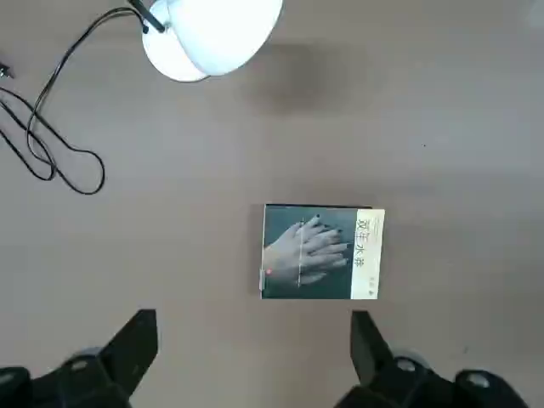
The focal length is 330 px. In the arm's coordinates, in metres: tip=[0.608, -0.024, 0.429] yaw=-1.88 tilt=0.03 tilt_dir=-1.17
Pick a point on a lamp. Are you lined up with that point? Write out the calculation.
Lamp: pixel (212, 33)
Spot straight below the gripper: (266, 214)
Error right in the image ≈ -0.040 m
Error up in the image ≈ 0.184 m
Image right, in the arm's axes = (cos(yaw), sin(yaw)) = (cos(-1.88), sin(-1.88)) = (-0.304, -0.953)
Image up, in the arm's axes = (-sin(yaw), cos(yaw)) = (0.953, -0.304)
Move = error right * image right + error up * image up = -0.040 * (-0.304, -0.953) + 0.184 * (0.953, -0.304) = (0.188, -0.018) m
New position = tip + move = (0.608, -0.024) + (0.188, -0.018) = (0.796, -0.042) m
Length of the move = sqrt(0.188^2 + (-0.018)^2) = 0.189 m
Lined up (within 0.02 m)? 0.189 >= 0.02, so no
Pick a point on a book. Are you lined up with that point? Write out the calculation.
Book: pixel (321, 251)
Spot straight below the gripper: (266, 214)
Error right in the image ≈ 0.094 m
Error up in the image ≈ -0.067 m
Image right, in the arm's axes = (cos(yaw), sin(yaw)) = (cos(-1.88), sin(-1.88)) = (-0.304, -0.953)
Image up, in the arm's axes = (-sin(yaw), cos(yaw)) = (0.953, -0.304)
Move = error right * image right + error up * image up = 0.094 * (-0.304, -0.953) + (-0.067) * (0.953, -0.304) = (-0.092, -0.069) m
New position = tip + move = (0.608, -0.024) + (-0.092, -0.069) = (0.516, -0.093) m
Length of the move = sqrt((-0.092)^2 + (-0.069)^2) = 0.115 m
Lined up (within 0.02 m)? 0.115 >= 0.02, so no
